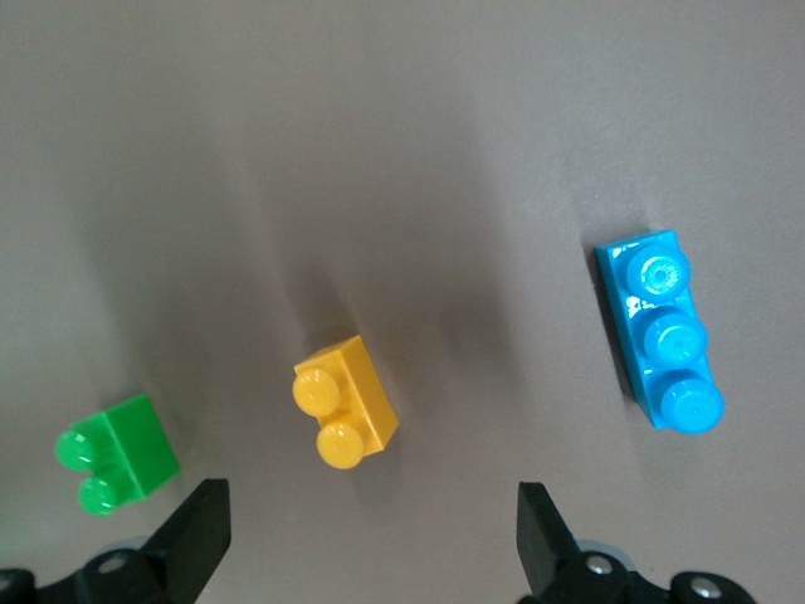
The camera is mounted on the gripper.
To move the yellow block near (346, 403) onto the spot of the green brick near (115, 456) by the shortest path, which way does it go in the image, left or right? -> left
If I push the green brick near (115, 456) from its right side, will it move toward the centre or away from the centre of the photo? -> away from the centre
